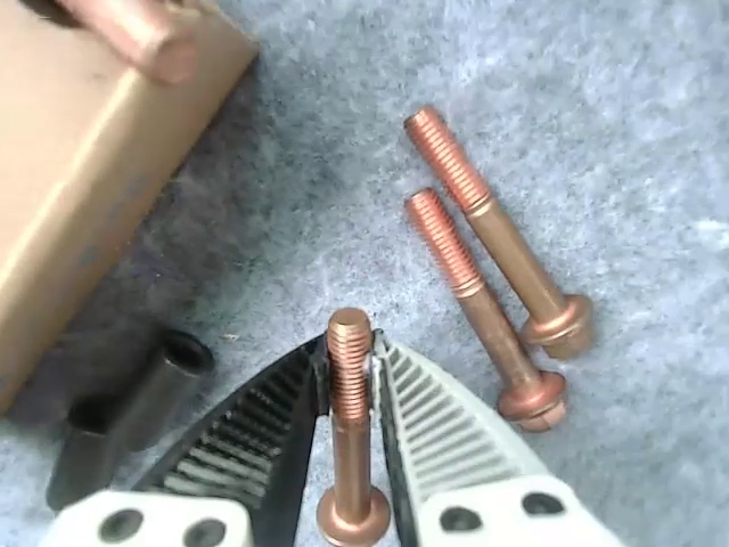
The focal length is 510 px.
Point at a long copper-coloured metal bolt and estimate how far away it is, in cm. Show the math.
Position in the image: (558, 325)
Endpoints: (413, 142), (581, 351)
Span in pixels = √((581 - 413)² + (351 - 142)²) = 268 px
Physical span ≈ 7.2 cm
Distance from the camera = focal length · physical span / span in pixels = 510 · 7.2 / 268 = 13.7 cm
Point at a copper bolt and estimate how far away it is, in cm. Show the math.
Position in the image: (530, 399)
Endpoints: (418, 230), (553, 425)
Span in pixels = √((553 - 418)² + (425 - 230)²) = 237 px
Physical span ≈ 6.7 cm
Distance from the camera = focal length · physical span / span in pixels = 510 · 6.7 / 237 = 14.4 cm
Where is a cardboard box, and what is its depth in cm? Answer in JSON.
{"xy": [95, 136], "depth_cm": 8.5}
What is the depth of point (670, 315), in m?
0.15
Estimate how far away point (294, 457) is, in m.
0.10
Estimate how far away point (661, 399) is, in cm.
15.5
